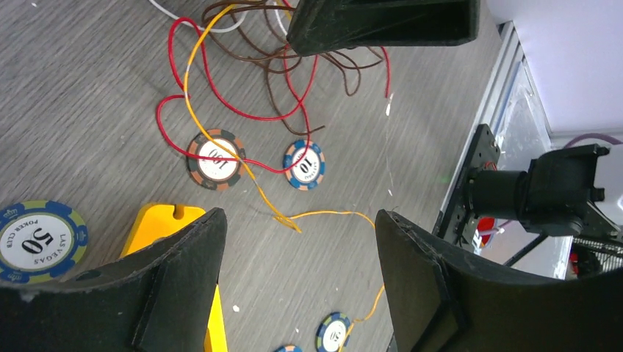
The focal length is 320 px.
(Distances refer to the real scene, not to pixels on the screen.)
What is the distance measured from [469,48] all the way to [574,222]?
0.846 feet

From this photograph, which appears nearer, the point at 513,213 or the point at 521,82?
the point at 513,213

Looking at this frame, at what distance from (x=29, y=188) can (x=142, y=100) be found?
0.069m

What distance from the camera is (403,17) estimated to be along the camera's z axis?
130 mm

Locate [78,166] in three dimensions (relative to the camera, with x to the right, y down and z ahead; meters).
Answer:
(-0.121, -0.005, 0.163)

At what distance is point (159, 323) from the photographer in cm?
7.9

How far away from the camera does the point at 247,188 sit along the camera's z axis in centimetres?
22.5

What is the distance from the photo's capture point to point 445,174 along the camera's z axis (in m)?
0.397

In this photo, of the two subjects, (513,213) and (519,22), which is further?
(519,22)

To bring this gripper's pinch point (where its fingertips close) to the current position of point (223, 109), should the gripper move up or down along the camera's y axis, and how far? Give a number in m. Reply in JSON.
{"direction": "up", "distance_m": 0.063}

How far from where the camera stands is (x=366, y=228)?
30.5 cm

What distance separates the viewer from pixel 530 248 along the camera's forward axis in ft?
1.228

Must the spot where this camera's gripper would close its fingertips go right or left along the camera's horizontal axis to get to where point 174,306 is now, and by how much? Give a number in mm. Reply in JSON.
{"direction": "left", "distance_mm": 35}

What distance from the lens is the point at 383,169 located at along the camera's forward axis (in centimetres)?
32.0

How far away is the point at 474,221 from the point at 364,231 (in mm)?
205

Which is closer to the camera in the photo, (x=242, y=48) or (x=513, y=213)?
(x=242, y=48)

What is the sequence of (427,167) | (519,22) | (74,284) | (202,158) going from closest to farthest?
(74,284), (202,158), (427,167), (519,22)

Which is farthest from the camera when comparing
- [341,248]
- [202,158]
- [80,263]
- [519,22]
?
[519,22]

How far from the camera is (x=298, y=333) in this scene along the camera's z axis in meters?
0.256

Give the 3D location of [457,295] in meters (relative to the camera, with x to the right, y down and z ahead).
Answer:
(0.034, 0.027, 0.073)

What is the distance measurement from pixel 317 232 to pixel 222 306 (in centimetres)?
9.2

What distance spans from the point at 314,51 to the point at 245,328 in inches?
7.49

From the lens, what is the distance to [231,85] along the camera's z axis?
0.215 metres

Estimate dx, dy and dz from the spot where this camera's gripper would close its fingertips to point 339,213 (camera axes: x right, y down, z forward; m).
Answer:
(0.028, 0.014, 0.133)

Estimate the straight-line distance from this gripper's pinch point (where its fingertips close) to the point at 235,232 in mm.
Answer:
88

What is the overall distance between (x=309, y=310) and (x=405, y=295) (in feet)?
0.566

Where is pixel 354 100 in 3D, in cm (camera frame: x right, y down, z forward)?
(3.9, -7.0, 29.1)
